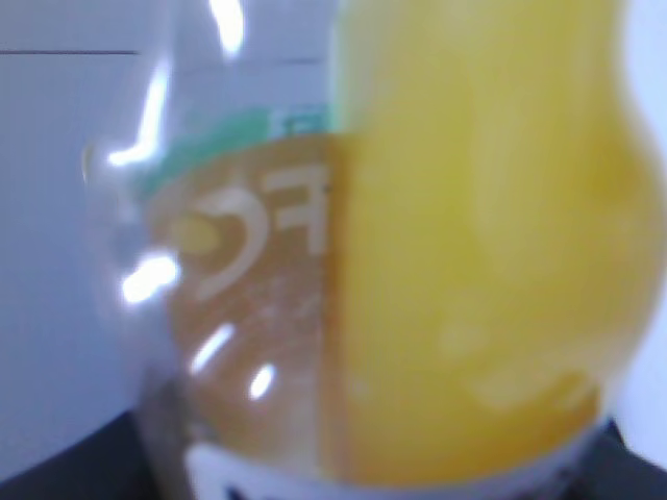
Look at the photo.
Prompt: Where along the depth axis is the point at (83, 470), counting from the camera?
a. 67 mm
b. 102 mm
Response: a.

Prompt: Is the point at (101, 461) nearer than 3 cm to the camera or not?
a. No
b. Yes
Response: a.

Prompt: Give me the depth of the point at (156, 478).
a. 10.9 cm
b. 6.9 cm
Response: b.

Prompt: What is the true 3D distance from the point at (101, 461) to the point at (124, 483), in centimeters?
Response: 0.8 cm

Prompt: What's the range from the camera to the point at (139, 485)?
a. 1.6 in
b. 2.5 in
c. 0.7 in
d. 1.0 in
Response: b.

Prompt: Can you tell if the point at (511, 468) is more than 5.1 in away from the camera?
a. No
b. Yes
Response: a.

